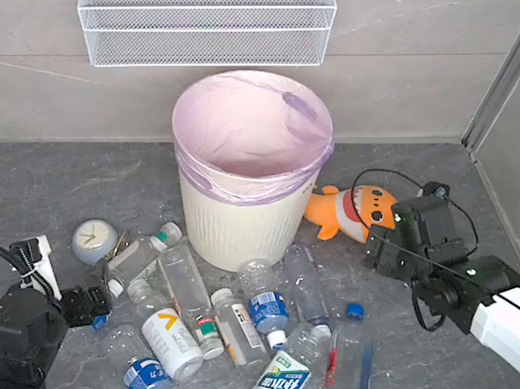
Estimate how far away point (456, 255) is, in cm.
62.2
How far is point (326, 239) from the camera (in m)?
1.045
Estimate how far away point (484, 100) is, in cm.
117.3
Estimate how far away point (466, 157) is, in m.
1.238
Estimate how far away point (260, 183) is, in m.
0.769
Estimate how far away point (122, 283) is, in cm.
94.7
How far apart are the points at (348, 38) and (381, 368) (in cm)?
62.9
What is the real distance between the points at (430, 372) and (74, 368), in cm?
60.4
